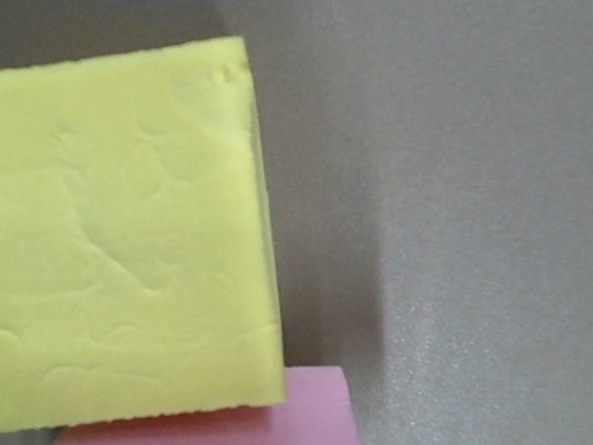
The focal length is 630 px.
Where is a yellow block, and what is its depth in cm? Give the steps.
Position in the image: (92, 194)
Opposite edges: (71, 63), (121, 417)
Apparent size = √((121 − 71)² + (417 − 63)²) = 358 px
Real size ≈ 6.3 cm
Distance = focal length × real size / apparent size = 630 × 6.3 / 358 = 11.1 cm
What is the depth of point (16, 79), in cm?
10.7
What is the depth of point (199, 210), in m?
0.11
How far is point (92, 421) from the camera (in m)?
0.12
